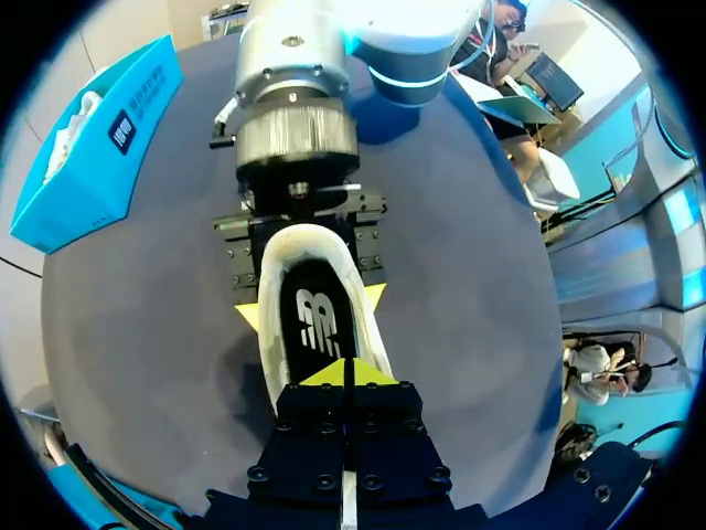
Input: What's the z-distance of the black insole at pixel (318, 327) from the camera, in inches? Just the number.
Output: 7.2
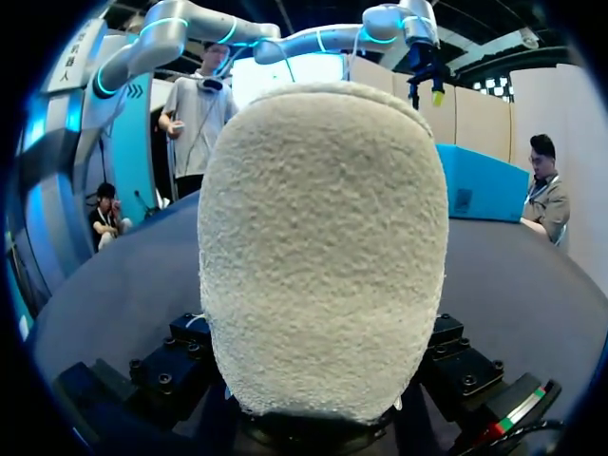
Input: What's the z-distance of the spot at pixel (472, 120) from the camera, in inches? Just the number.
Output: 61.5
